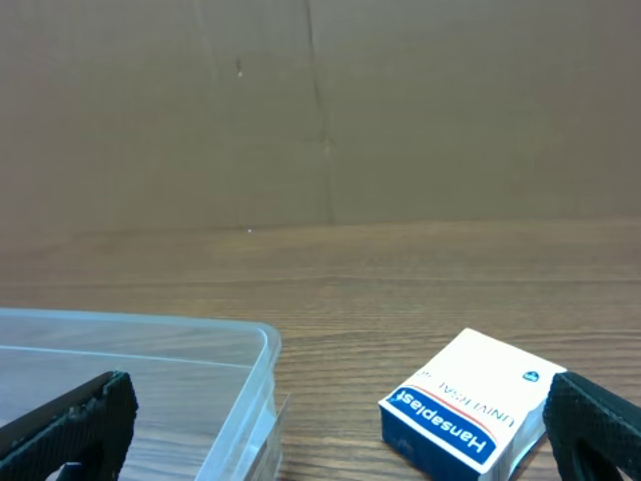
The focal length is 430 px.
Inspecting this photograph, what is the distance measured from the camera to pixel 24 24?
58.5cm

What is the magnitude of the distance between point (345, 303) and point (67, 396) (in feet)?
1.276

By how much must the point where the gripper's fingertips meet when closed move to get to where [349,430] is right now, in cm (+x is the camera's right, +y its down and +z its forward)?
(1.8, 10.3, 21.8)

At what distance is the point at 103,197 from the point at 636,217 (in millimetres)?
775

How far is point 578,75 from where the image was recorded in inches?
19.72

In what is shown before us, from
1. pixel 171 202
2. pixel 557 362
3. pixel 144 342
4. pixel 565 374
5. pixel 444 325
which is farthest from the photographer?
pixel 171 202

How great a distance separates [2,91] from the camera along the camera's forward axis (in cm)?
63.6

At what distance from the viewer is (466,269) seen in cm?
49.3

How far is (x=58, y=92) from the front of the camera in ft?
2.041

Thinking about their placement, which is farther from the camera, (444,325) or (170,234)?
(170,234)

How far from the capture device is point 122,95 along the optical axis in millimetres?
608

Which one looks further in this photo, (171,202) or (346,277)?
(171,202)

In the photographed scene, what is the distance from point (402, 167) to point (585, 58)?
0.248m

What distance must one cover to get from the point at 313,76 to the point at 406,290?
29.6cm

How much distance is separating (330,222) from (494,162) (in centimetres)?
24.3

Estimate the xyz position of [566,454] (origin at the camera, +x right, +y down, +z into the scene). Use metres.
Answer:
(0.049, 0.043, 0.085)

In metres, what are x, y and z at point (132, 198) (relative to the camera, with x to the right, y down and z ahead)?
(-0.292, -0.066, 0.683)

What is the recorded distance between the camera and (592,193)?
0.561m

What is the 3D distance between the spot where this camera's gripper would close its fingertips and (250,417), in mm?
137

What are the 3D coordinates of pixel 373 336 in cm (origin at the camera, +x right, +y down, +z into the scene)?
(5.0, 9.0, 40.7)

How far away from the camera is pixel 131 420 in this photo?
98 mm

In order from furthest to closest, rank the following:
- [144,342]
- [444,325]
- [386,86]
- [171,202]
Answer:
[171,202] > [386,86] > [444,325] > [144,342]

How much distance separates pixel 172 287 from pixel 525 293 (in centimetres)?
40.3

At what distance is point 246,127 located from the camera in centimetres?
60.0

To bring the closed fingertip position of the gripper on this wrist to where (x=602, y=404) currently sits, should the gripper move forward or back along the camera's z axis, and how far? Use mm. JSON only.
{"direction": "back", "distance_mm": 21}

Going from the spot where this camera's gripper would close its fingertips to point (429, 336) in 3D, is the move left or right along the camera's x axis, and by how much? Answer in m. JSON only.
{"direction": "right", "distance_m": 0.098}

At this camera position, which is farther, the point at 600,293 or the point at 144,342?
the point at 600,293
